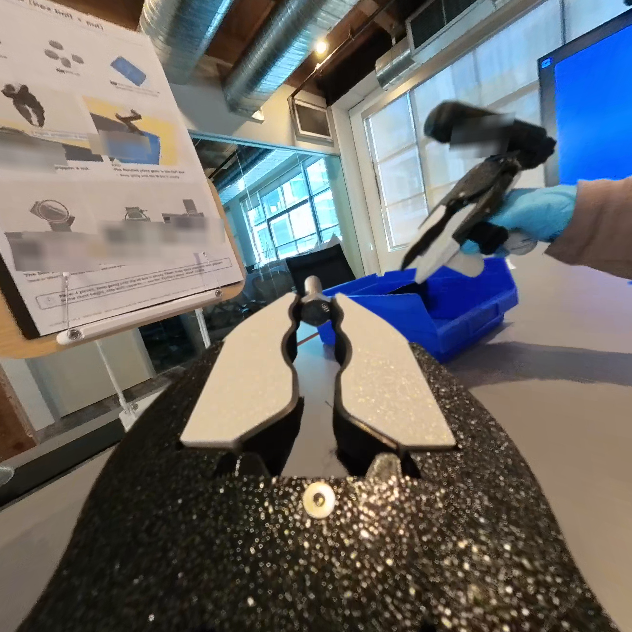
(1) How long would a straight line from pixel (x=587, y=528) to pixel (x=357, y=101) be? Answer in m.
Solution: 5.03 metres
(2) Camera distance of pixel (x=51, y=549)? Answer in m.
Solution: 0.22 metres
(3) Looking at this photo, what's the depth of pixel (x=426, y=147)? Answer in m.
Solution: 3.70 metres
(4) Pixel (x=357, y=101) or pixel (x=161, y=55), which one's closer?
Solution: Pixel (x=161, y=55)
